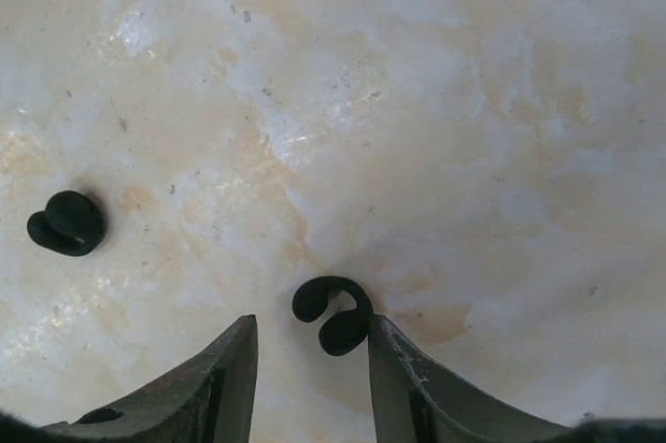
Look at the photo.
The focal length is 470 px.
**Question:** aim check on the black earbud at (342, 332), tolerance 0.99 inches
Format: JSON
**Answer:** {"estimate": true}

